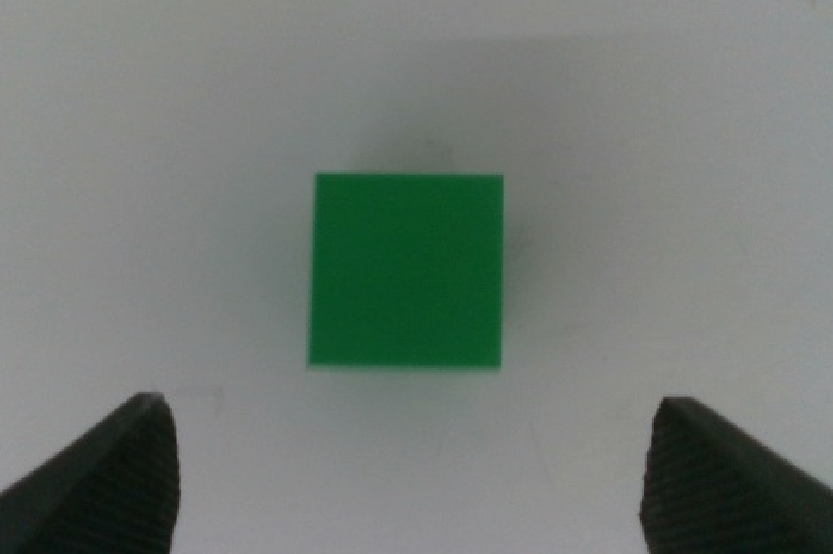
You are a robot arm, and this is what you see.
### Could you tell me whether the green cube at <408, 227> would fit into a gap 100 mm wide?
Yes.

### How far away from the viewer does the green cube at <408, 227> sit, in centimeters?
That's 20.4 cm.

